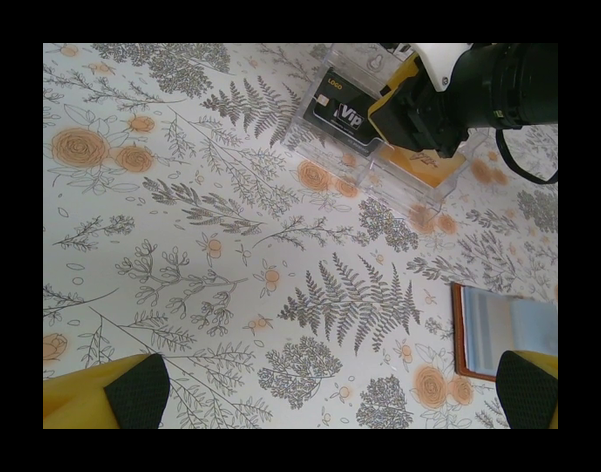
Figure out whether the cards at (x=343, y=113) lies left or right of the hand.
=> right
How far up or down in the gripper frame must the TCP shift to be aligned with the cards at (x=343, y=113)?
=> 4.0 cm up
